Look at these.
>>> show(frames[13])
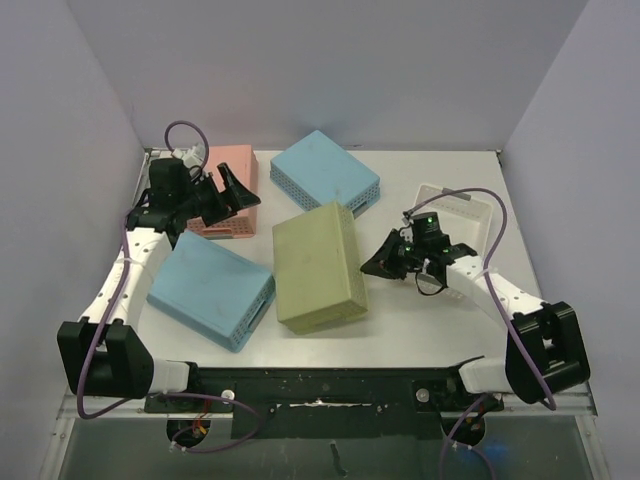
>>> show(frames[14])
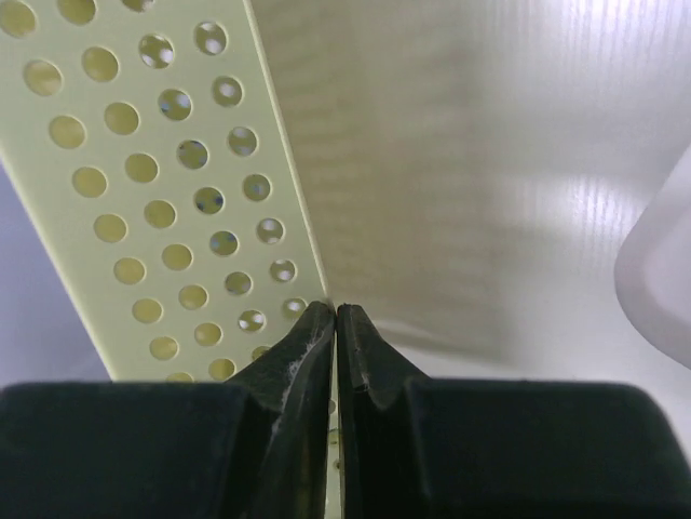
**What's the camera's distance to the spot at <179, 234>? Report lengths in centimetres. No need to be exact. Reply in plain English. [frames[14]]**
About 13 centimetres from the camera.

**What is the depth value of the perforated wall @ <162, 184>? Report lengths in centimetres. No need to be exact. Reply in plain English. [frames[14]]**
About 12 centimetres.

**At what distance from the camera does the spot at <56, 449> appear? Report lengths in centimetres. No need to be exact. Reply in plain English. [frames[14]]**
Maybe 3 centimetres.

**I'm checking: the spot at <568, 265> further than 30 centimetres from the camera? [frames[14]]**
No.

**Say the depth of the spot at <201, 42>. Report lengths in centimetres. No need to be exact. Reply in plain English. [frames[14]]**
Its depth is about 11 centimetres.

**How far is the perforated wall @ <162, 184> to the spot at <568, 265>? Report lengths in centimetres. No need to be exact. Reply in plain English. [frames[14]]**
It's about 15 centimetres.

